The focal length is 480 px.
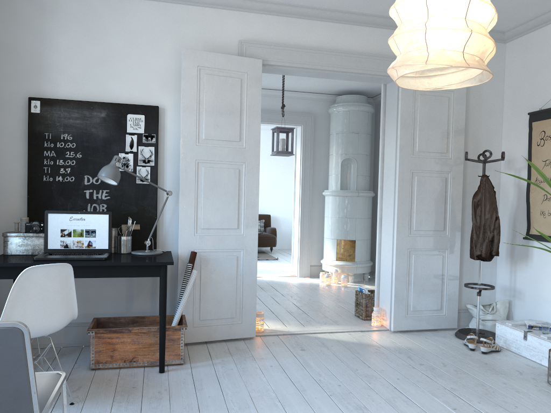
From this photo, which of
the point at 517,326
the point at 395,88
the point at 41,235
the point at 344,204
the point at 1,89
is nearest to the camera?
the point at 41,235

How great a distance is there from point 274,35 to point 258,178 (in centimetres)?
123

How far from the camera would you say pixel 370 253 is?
714cm

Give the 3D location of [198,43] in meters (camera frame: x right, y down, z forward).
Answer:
(-0.63, -1.40, 3.91)

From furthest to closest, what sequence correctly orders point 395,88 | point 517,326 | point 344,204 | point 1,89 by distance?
1. point 344,204
2. point 395,88
3. point 517,326
4. point 1,89

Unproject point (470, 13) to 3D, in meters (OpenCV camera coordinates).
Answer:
(0.58, -0.60, 1.42)

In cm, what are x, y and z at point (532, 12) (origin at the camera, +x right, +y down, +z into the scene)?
(217, -171, 402)

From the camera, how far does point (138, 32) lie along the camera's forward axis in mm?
3790

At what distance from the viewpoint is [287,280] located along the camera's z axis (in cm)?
703

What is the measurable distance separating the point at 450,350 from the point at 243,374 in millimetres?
1754

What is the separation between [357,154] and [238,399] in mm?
4744

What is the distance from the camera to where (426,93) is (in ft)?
14.2

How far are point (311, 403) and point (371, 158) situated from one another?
5355 mm

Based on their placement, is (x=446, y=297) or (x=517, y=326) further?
(x=446, y=297)

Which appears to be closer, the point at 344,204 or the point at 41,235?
the point at 41,235

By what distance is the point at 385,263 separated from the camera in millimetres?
4532

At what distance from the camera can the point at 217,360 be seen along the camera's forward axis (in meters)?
3.49

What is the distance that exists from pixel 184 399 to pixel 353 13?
3339mm

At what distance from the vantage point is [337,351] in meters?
3.76

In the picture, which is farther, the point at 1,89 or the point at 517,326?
the point at 517,326

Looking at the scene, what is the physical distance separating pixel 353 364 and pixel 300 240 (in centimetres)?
389

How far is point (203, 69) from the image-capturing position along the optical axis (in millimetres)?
3780

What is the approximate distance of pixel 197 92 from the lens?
3.77 meters
